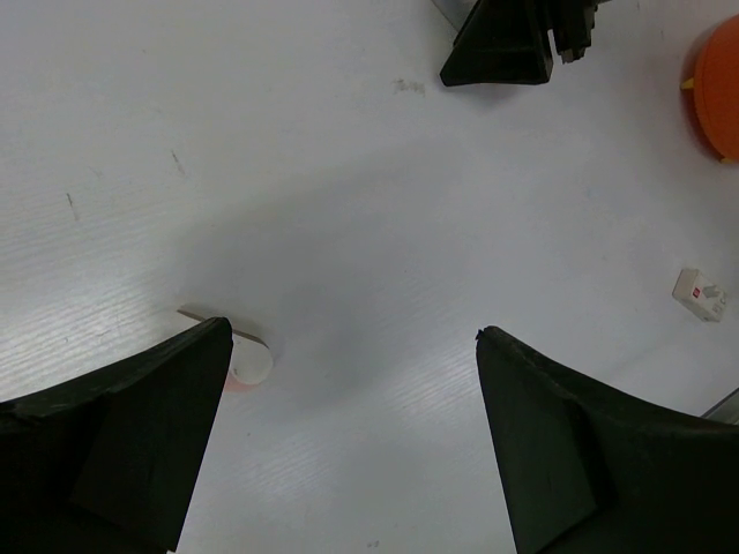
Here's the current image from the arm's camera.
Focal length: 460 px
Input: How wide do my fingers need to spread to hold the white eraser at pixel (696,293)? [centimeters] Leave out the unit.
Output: 3.3
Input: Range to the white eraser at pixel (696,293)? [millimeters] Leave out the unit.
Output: 428
